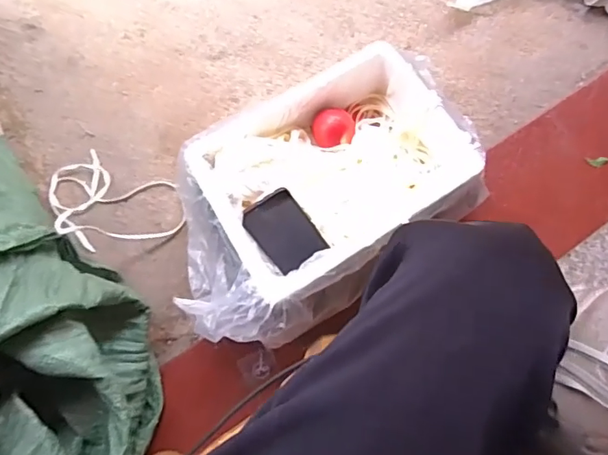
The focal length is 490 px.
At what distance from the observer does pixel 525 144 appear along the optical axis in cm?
80.5

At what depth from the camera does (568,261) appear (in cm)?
77.7

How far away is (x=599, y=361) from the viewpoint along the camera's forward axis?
45.6 centimetres

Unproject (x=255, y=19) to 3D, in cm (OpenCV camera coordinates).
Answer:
(-9.1, -39.8, 90.6)

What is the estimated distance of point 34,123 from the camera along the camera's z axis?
2.932 ft

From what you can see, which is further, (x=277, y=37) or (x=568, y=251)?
(x=277, y=37)

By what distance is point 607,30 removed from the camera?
2.812 feet

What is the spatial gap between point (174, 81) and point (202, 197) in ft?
1.080

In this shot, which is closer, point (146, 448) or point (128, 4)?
point (146, 448)

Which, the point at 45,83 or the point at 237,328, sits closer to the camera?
the point at 237,328

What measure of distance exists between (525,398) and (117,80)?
836mm

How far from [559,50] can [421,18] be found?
10.66 inches

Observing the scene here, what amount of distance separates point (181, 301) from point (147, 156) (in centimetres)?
28.6

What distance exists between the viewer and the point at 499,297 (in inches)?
12.91

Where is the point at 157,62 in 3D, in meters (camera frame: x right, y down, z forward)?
(-0.264, -0.304, 0.897)

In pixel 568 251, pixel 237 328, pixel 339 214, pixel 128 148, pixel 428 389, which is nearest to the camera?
pixel 428 389

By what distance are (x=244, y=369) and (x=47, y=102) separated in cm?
58.0

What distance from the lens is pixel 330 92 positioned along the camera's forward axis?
0.720 meters

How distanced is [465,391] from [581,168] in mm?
644

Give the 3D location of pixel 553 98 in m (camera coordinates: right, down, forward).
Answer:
(0.454, -0.235, 0.826)

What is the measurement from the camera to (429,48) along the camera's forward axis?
0.875 metres

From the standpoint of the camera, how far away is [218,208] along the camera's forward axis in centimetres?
66.3

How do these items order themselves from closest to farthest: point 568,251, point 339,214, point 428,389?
point 428,389
point 339,214
point 568,251
